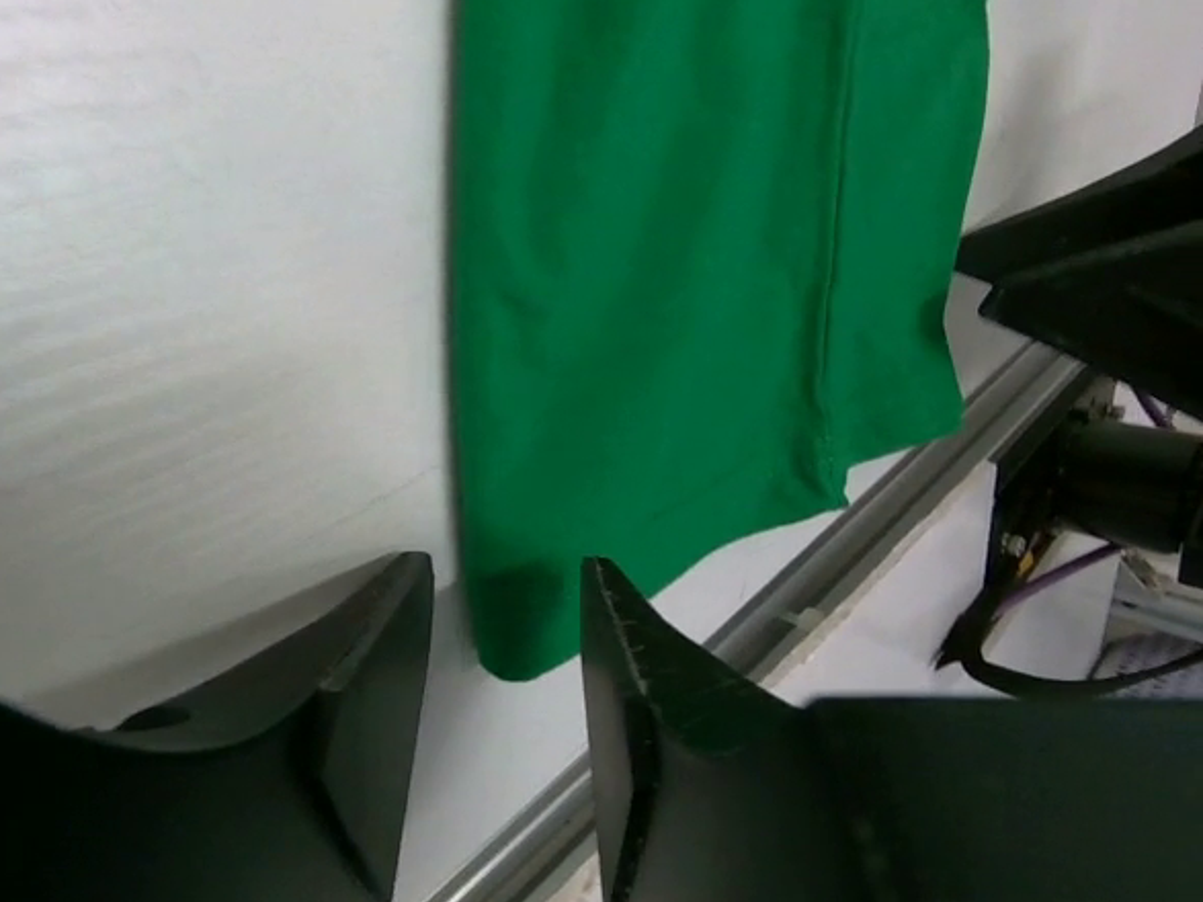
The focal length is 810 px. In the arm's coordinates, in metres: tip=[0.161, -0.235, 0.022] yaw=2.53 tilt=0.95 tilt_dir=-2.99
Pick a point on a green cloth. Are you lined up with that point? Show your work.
Green cloth: at (708, 193)
Spot straight below the gripper: (466, 559)
Offset right in the picture ≈ 0.067 m
Offset up in the picture ≈ 0.069 m
Picture right, in the arm's axes = (cos(yaw), sin(yaw)) = (cos(2.53), sin(2.53)) = (-0.819, 0.574)
Picture up, in the arm's axes = (-sin(yaw), cos(yaw)) = (-0.574, -0.819)
Move = offset right * picture right + offset up * picture up = 0.067 * (-0.819, 0.574) + 0.069 * (-0.574, -0.819) = (-0.094, -0.018) m
Target = tip + move = (0.161, -0.235) + (-0.094, -0.018) = (0.067, -0.253) m
Distance to move = sqrt((-0.094)^2 + (-0.018)^2) = 0.096 m
Lined up (within 0.02 m)? 0.096 >= 0.02, so no
